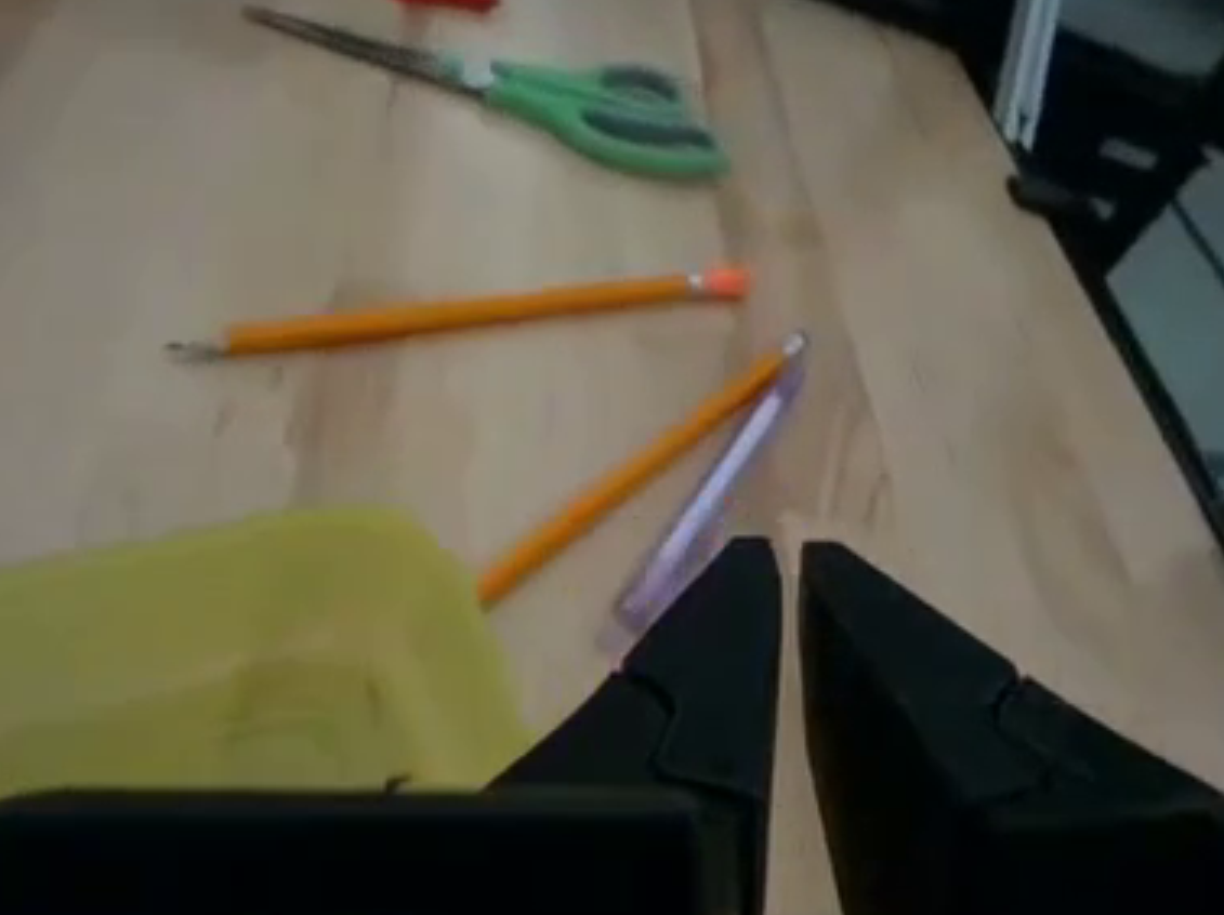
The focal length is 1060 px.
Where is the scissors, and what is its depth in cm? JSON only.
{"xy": [615, 111], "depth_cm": 43.2}
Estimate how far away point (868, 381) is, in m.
0.389
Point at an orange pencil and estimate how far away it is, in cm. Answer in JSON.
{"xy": [391, 322], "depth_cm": 30.7}
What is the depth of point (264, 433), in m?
0.267
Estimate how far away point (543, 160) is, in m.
0.406
